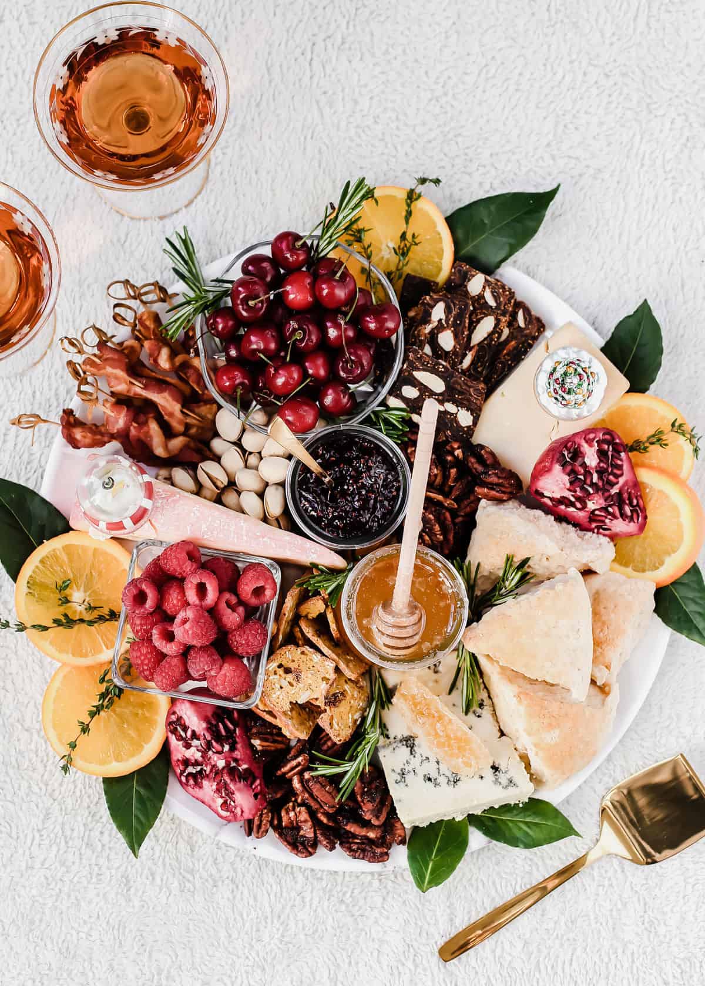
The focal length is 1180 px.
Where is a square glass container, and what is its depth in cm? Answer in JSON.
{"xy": [197, 686], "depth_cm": 72.2}
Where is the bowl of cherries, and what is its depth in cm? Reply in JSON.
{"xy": [301, 336], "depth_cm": 71.3}
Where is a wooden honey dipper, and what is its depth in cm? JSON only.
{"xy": [402, 607], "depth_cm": 69.4}
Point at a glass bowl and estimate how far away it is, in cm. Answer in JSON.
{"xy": [362, 389], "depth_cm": 77.4}
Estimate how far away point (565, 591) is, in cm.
71.3
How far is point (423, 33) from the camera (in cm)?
81.6
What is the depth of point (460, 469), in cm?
76.8
